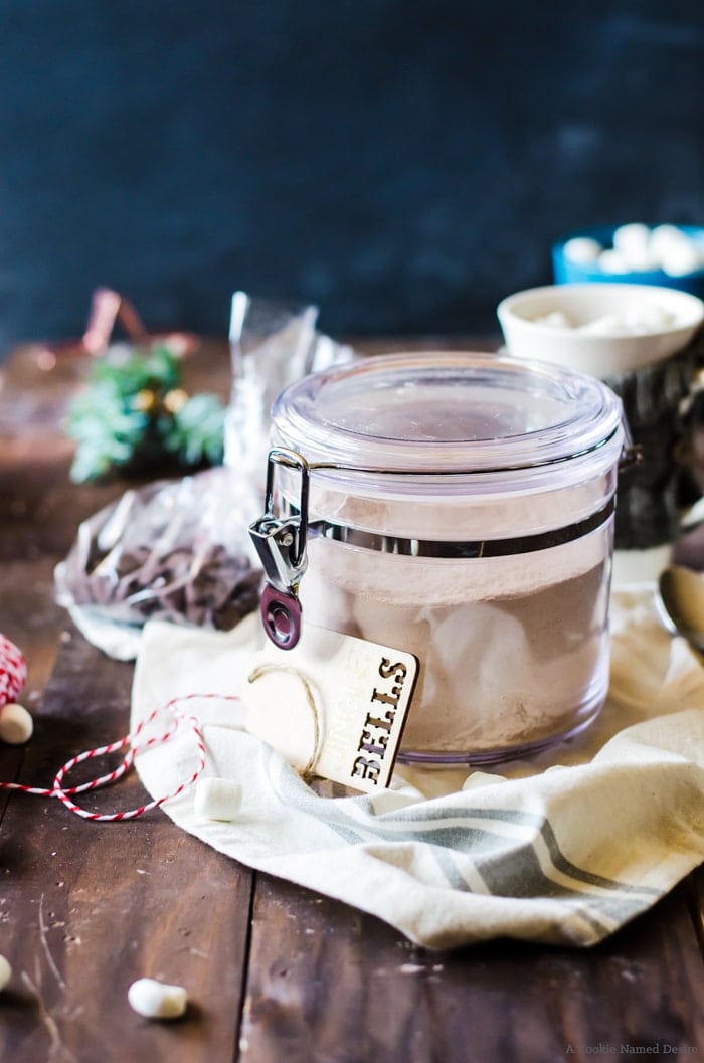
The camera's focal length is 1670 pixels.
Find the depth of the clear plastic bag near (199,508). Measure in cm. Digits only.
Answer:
71.5
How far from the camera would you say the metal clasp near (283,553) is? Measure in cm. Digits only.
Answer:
54.8
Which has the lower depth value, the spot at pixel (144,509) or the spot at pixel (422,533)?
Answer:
spot at pixel (422,533)
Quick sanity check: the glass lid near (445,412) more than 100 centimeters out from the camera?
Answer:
Nope.
